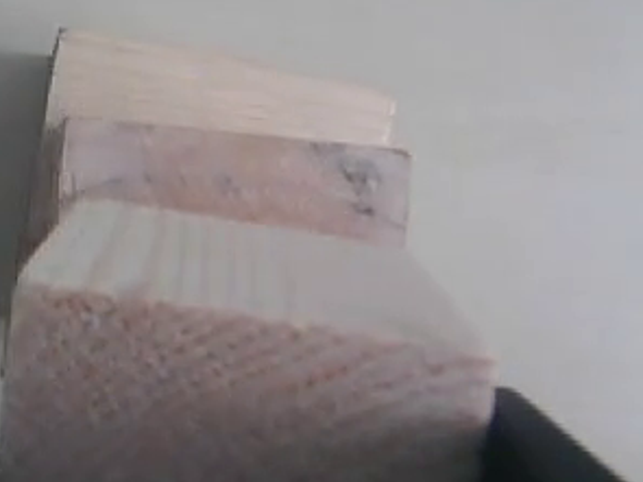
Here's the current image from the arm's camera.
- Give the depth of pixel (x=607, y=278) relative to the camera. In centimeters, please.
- 36.1 centimetres
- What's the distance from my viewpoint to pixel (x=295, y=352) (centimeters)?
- 10.6 centimetres
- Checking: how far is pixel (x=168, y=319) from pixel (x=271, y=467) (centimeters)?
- 1.8 centimetres
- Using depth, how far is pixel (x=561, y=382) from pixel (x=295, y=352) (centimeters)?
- 26.8 centimetres
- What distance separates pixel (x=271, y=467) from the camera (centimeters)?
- 10.8 centimetres
